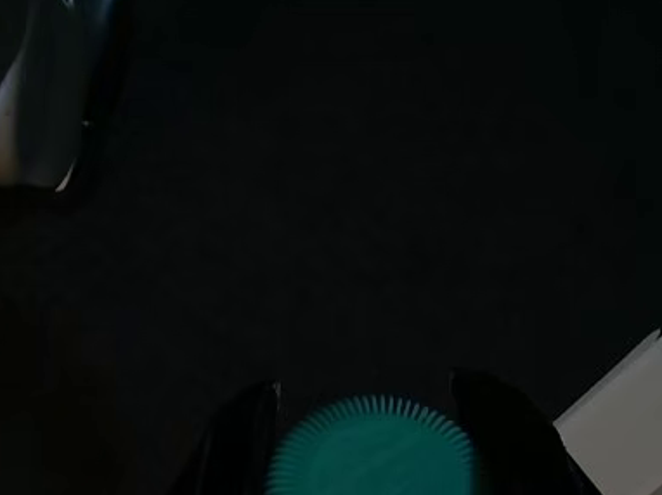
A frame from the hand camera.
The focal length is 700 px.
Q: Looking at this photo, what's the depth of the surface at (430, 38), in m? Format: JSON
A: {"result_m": 0.534}
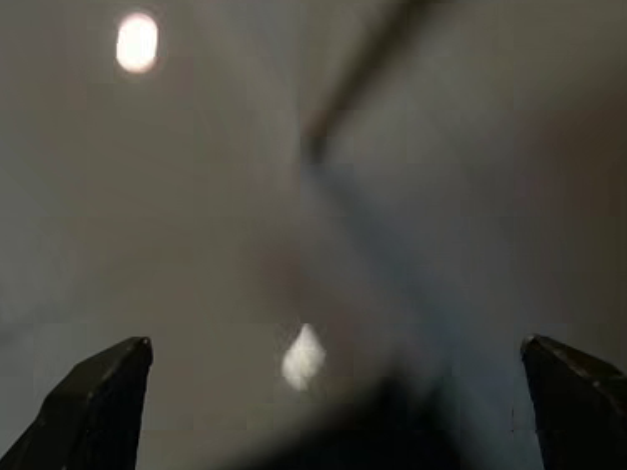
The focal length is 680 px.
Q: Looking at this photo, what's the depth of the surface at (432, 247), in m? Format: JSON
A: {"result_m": 0.766}
